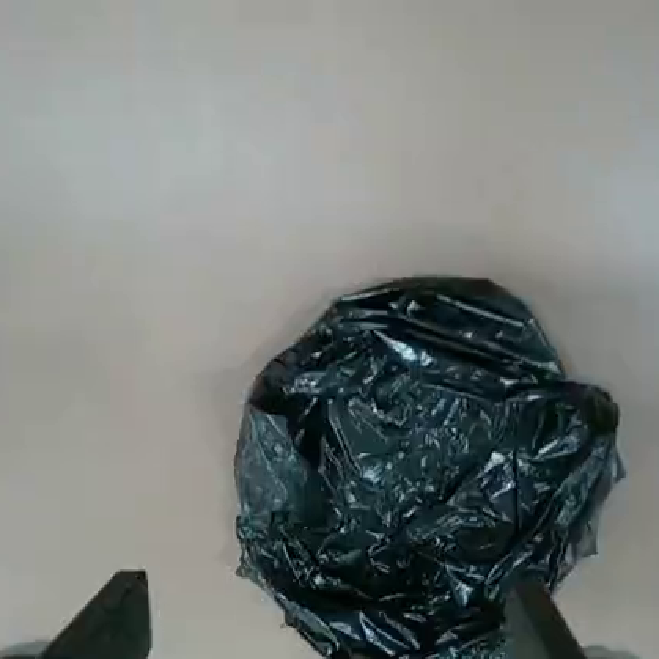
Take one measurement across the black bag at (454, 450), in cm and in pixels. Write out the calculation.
Real size ≈ 33.3 cm
Edge pixels: (286, 616), (554, 352)
Apparent size = √((554 − 286)² + (616 − 352)²) = 376 px
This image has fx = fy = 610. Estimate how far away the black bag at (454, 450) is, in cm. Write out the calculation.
Distance = focal length × real size ÷ apparent size = 610 × 33.3 ÷ 376 = 54.0 cm
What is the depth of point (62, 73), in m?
0.49
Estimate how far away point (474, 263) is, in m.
0.52
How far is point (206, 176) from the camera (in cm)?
50.6
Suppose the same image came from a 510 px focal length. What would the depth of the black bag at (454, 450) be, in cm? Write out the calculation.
Distance = focal length × real size ÷ apparent size = 510 × 33.3 ÷ 376 = 45.2 cm
